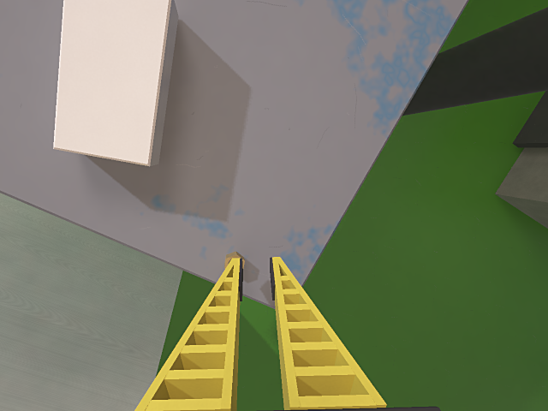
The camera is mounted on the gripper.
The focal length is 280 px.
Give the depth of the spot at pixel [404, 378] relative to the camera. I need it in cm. 143.3 cm
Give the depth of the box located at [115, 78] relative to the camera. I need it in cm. 10.1 cm
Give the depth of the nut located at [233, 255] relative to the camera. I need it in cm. 14.1 cm
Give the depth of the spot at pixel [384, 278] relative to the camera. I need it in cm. 129.2 cm
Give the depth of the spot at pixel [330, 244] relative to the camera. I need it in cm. 120.1 cm
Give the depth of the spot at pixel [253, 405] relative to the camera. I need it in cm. 128.3 cm
